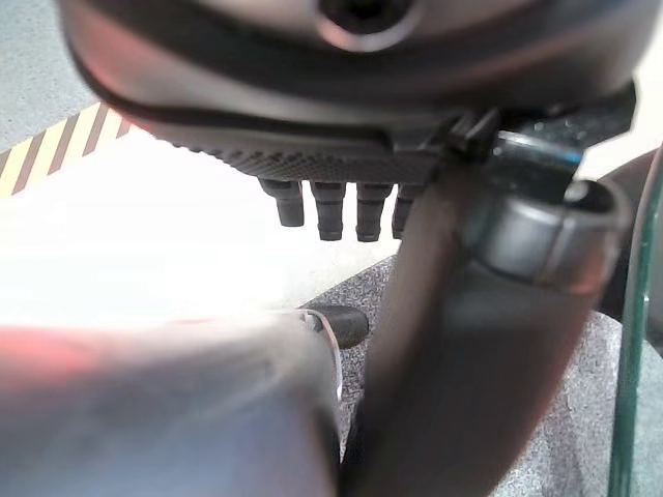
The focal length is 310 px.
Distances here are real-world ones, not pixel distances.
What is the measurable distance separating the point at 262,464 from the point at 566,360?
7.1 centimetres

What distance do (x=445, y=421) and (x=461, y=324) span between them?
2.4 centimetres

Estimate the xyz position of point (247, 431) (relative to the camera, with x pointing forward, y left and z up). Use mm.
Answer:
(73, 24, -39)

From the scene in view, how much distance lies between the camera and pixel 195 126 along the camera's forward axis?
64mm

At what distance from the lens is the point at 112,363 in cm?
8.7

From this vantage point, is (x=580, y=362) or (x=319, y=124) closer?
(x=319, y=124)

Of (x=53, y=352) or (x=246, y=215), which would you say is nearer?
(x=53, y=352)

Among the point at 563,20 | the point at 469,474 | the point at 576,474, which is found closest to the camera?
the point at 563,20

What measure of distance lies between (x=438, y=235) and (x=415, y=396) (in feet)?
0.120

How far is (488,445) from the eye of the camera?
2.77 inches

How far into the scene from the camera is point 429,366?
0.068 m

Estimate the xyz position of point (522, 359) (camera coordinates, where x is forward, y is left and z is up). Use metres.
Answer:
(0.062, -0.034, -0.019)

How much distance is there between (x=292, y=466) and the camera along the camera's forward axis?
3.11 inches

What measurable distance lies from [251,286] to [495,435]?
496mm

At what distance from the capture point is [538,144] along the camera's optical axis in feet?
0.191

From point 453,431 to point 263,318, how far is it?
0.319ft

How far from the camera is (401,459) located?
0.251ft

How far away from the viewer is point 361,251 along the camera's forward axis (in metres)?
0.555

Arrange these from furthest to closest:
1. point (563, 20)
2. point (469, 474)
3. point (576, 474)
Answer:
1. point (576, 474)
2. point (469, 474)
3. point (563, 20)

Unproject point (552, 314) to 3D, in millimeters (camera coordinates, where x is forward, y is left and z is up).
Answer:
(59, -38, -10)

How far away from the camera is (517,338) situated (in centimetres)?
6.1

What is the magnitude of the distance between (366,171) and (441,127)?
2.1 centimetres

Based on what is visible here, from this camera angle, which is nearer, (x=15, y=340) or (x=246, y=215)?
(x=15, y=340)
